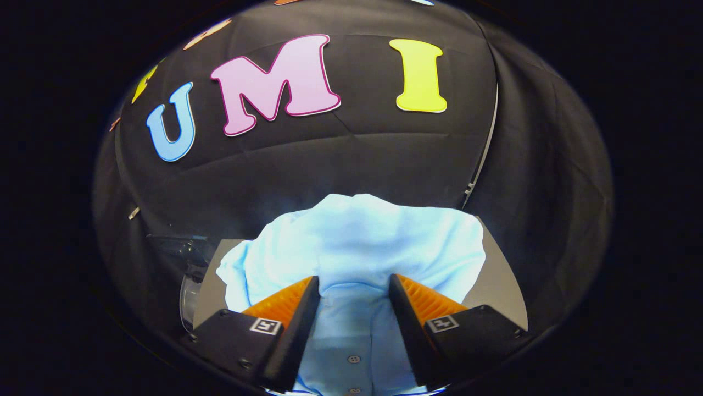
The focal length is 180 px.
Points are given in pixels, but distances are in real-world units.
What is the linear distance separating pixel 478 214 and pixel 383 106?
0.562 meters

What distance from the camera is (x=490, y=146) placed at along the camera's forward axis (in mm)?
462

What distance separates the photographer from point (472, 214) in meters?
0.622

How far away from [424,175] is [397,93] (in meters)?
0.297

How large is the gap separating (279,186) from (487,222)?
2.496ft

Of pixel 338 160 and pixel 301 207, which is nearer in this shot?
pixel 338 160

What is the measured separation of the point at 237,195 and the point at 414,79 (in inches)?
27.15

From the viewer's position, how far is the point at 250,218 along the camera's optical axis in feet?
2.016

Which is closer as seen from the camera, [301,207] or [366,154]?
[366,154]

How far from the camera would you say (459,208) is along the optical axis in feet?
2.171

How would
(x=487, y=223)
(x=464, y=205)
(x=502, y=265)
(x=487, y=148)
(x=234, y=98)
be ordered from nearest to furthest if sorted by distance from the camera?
(x=502, y=265) < (x=234, y=98) < (x=487, y=148) < (x=487, y=223) < (x=464, y=205)

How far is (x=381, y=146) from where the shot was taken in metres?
0.469

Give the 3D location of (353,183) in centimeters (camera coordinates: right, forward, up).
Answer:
(-1.0, 54.8, 7.7)

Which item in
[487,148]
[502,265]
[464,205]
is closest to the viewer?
[502,265]

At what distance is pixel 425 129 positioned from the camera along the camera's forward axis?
43.4 cm

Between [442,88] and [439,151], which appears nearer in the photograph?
[442,88]

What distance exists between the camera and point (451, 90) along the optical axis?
34.3 cm

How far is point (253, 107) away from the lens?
0.357 m

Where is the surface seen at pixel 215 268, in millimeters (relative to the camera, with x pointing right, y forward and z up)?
(-203, 181, -104)

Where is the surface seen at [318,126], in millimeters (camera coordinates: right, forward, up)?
(-101, 422, 235)

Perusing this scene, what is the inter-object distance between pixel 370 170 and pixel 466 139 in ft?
1.085

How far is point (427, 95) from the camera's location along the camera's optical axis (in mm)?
363

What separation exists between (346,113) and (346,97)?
0.164 feet
